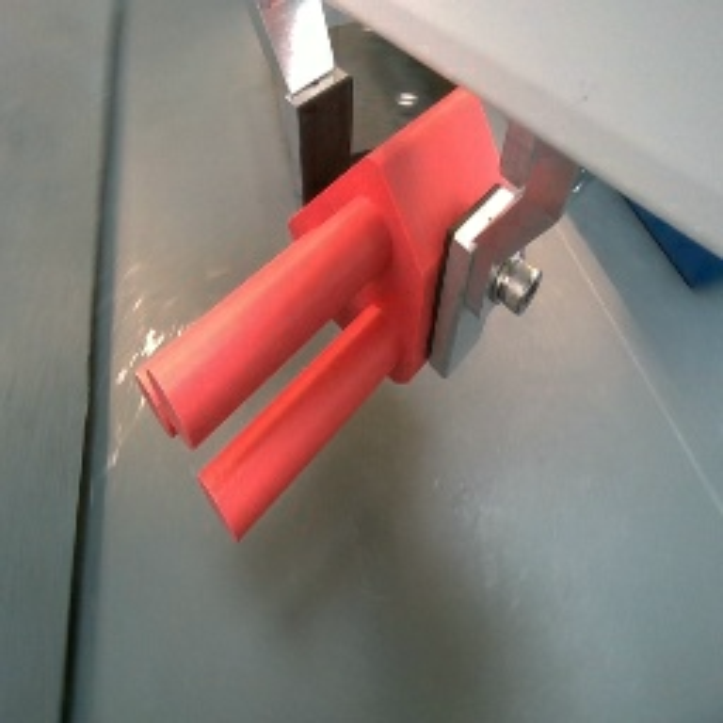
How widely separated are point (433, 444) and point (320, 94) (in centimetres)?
11.4

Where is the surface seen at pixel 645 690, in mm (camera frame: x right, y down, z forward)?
(100, 83, 149)

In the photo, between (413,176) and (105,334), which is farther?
(105,334)

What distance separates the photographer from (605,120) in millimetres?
60

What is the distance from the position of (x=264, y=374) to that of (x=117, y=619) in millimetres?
118

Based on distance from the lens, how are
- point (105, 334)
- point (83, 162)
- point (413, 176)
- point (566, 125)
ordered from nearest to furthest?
point (566, 125), point (413, 176), point (105, 334), point (83, 162)

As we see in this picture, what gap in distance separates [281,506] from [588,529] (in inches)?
4.86

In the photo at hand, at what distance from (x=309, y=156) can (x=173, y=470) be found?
0.116 m

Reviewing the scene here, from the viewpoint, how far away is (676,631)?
156 millimetres

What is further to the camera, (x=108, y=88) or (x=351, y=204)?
(x=108, y=88)

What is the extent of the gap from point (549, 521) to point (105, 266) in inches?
9.71

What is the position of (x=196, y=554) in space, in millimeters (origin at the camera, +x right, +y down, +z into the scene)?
(-63, 57, 176)

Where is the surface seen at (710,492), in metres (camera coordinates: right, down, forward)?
(0.145, 0.039, 0.177)

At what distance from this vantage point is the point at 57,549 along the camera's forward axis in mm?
166

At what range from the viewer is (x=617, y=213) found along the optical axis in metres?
0.248

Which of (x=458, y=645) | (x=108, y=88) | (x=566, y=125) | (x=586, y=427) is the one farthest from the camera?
(x=108, y=88)

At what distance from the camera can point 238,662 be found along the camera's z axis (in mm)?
159

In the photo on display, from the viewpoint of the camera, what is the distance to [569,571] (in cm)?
16.7

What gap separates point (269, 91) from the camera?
316 mm

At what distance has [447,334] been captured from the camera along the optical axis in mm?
129

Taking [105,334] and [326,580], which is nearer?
[326,580]

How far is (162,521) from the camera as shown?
183 millimetres
